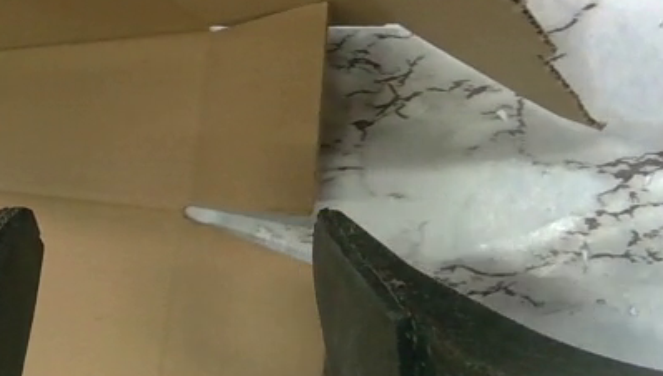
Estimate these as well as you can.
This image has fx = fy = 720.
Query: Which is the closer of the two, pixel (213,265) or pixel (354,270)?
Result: Pixel (354,270)
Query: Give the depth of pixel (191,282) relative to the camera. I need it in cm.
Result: 21.9cm
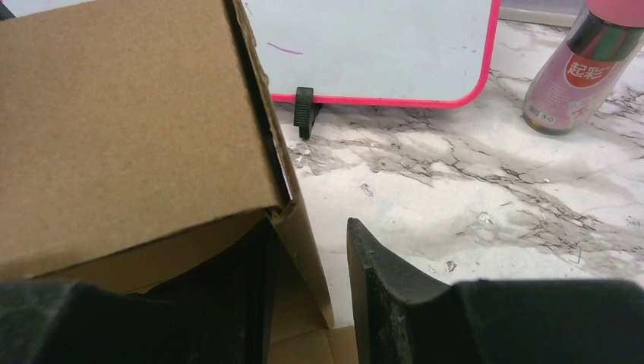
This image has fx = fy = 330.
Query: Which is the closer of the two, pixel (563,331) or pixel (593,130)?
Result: Pixel (563,331)
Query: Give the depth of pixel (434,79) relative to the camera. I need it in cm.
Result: 24.6cm
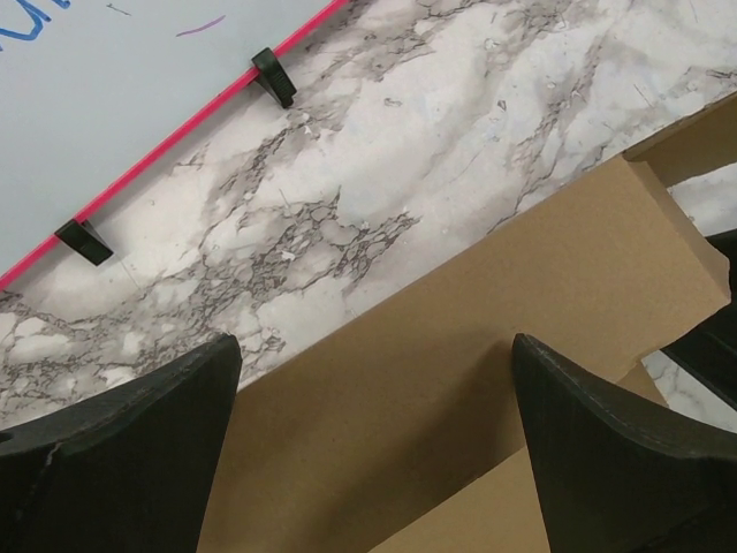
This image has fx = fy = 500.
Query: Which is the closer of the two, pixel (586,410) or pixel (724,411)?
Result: Pixel (586,410)
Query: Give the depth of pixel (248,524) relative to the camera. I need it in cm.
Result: 15.0cm
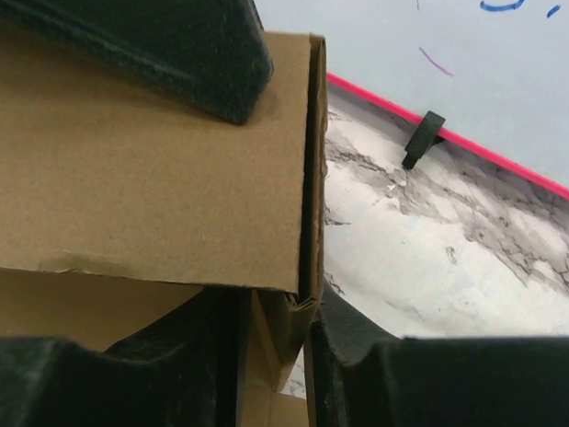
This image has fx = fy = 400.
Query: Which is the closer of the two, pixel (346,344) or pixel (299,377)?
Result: Pixel (346,344)
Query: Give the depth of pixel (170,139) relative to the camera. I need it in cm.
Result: 7.7cm
